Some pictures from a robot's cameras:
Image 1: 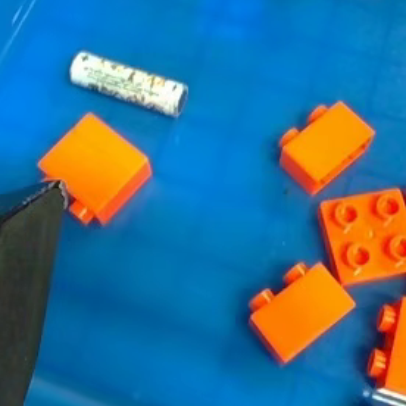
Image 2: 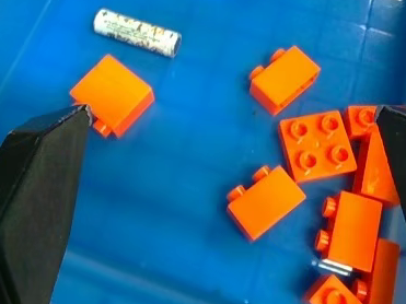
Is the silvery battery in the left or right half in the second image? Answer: left
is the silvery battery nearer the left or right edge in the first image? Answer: left
